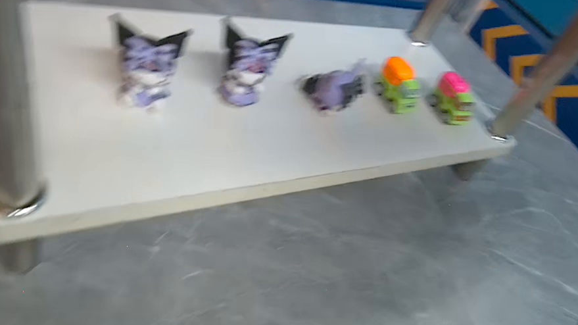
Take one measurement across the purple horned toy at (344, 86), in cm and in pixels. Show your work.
True size: about 5.0 cm
Opposite edges: (309, 98), (363, 81)
Size in pixels = sqrt((363 - 309)^2 + (98 - 81)^2) = 57 px
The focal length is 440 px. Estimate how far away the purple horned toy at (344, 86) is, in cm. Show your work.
Depth = focal length * true size / size in pixels = 440 * 5.0 / 57 = 38.6 cm
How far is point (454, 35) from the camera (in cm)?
82.5
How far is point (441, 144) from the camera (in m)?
0.44
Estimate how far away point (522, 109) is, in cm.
46.8
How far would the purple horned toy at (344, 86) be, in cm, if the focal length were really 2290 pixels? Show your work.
Depth = focal length * true size / size in pixels = 2290 * 5.0 / 57 = 200.9 cm
